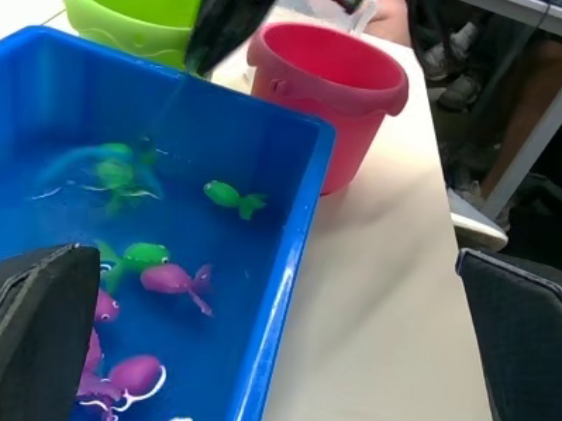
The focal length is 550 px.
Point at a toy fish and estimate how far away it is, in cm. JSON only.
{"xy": [223, 195], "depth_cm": 34.9}
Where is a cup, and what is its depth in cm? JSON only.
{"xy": [295, 69], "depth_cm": 34.4}
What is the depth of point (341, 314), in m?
0.329
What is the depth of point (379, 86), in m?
0.443
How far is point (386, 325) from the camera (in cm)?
33.4
